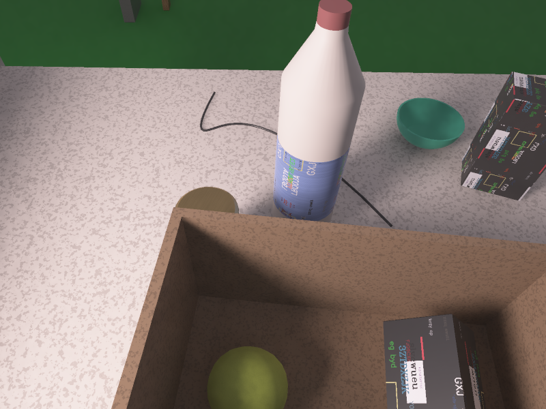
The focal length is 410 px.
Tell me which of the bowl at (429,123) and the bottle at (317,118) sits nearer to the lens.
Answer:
the bottle
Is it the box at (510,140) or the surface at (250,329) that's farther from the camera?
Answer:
the box at (510,140)
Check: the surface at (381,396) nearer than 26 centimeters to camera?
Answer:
no
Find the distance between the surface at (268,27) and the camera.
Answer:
216 centimeters
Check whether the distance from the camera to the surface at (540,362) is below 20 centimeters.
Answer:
no
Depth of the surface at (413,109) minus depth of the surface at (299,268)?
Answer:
30 centimeters
